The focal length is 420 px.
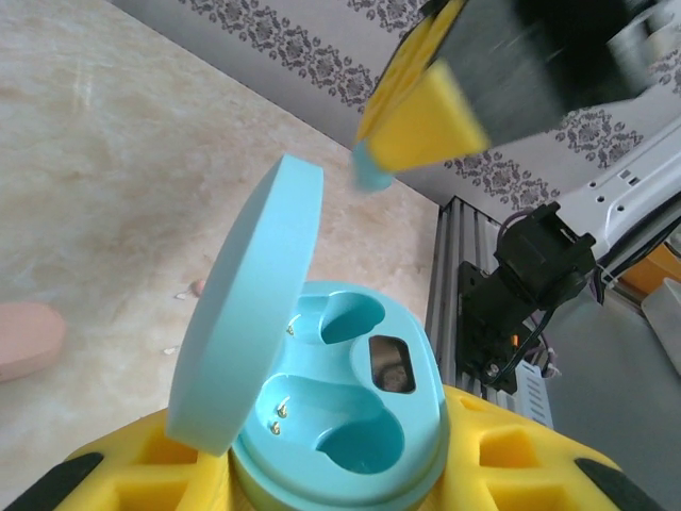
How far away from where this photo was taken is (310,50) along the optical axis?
0.70 m

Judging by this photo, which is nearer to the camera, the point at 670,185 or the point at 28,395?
the point at 28,395

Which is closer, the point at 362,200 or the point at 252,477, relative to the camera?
the point at 252,477

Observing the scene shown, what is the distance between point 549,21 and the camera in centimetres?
14.7

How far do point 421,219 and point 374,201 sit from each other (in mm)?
85

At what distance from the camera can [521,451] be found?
0.218 ft

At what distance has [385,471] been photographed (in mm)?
62

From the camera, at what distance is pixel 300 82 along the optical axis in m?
0.73

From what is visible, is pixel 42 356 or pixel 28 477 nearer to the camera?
pixel 28 477

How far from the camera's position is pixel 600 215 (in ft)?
1.27

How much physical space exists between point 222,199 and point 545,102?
0.35 metres

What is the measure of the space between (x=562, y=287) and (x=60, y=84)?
1.860 ft

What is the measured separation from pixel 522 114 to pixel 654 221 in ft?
2.29

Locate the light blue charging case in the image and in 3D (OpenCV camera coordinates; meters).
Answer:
(341, 416), at (0.001, 0.028, 0.075)

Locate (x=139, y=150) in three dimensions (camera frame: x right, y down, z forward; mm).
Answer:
(-202, -113, 434)

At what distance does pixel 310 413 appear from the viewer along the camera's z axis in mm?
73

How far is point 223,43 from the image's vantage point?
726mm

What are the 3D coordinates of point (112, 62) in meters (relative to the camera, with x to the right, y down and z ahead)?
(-0.286, -0.254, 0.536)
